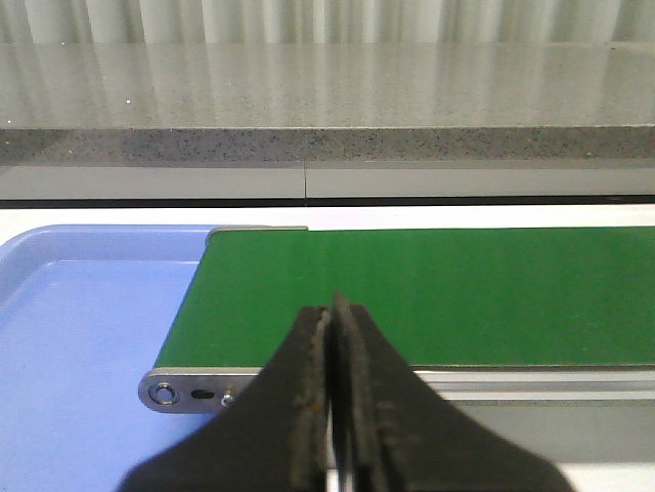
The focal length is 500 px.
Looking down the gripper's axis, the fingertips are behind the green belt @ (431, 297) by 17.6cm.
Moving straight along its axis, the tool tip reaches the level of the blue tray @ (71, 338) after 23.3cm.
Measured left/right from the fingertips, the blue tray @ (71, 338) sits 18.9cm left.
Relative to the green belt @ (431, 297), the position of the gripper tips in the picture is lower.
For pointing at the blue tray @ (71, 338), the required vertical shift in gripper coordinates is down.
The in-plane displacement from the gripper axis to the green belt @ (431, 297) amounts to 6.6cm right and 7.8cm down.
